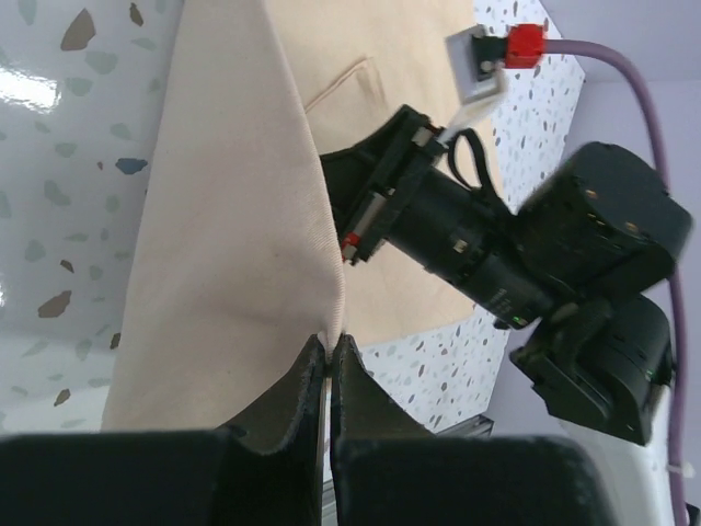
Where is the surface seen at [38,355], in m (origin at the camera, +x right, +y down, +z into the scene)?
(-0.207, 0.058, 0.273)

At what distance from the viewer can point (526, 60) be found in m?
0.226

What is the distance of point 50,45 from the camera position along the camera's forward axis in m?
0.237

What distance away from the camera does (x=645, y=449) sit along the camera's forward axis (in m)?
0.257

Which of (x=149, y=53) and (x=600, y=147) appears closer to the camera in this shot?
(x=600, y=147)

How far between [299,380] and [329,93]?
34.0 cm

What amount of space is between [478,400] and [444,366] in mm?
209

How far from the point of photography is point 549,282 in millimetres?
231

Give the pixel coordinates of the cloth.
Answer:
(251,219)

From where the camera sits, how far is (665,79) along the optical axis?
0.741m

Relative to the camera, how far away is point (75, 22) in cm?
24.2

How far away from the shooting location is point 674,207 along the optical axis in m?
0.196

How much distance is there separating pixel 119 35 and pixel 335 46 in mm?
181

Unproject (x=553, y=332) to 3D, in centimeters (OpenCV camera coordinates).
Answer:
(11.3, 3.8, 24.4)

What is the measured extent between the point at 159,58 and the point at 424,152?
0.616ft

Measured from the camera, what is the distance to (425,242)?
10.18 inches

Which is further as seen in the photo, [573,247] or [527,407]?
[527,407]
